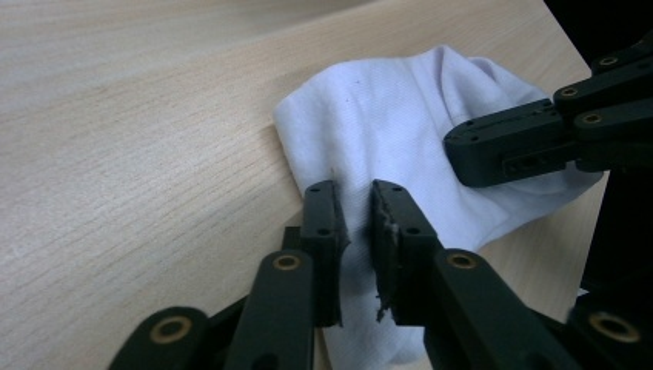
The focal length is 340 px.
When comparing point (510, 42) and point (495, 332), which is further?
point (510, 42)

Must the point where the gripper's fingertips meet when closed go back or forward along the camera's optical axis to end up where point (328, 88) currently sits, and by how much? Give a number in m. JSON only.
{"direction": "back", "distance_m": 0.018}

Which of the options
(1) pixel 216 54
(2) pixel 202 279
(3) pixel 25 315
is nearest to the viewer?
(3) pixel 25 315

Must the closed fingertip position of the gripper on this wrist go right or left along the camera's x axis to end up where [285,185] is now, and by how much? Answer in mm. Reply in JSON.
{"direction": "left", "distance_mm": 23}

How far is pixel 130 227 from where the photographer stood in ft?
0.286

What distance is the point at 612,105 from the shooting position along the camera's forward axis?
12.1cm

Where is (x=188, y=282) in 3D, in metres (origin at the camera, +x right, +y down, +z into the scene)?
(-0.037, 0.026, 0.090)

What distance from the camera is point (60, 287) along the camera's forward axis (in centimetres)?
7.6

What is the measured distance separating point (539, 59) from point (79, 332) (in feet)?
1.099

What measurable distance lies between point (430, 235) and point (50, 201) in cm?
9.0

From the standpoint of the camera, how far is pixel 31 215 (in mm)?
78

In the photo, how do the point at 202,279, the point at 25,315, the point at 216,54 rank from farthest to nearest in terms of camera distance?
the point at 216,54 > the point at 202,279 > the point at 25,315

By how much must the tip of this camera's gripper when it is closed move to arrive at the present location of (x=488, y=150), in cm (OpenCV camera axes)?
(4.9, -2.0, 0.6)

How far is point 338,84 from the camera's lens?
0.096 m

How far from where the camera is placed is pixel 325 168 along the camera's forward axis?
9.8 centimetres

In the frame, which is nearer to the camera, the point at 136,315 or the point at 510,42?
the point at 136,315

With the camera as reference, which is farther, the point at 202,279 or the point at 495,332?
the point at 202,279

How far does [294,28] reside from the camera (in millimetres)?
143

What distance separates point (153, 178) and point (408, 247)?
0.072m

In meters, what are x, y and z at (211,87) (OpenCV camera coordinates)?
(-0.039, -0.033, 0.113)

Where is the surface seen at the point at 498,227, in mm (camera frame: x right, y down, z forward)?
(75, 18, 145)

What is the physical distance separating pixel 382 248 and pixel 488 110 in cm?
10.7

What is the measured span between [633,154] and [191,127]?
0.141 metres

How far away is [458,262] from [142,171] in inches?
3.34

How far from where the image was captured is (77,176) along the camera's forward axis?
85 millimetres

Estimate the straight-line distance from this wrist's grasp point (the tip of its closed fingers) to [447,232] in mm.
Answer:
33

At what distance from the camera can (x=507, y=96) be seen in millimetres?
158
